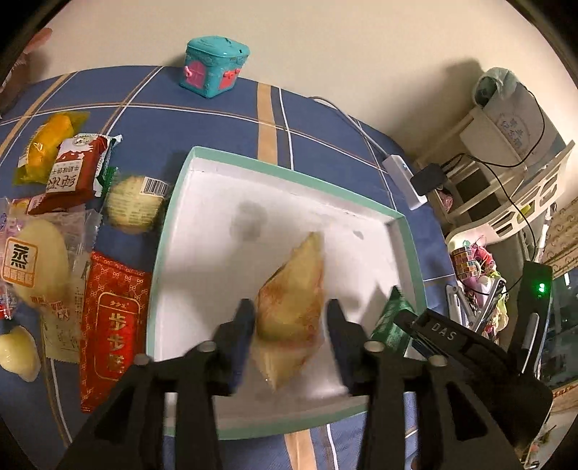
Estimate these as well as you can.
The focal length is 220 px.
| teal toy box in view | Yes |
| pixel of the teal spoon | Not found |
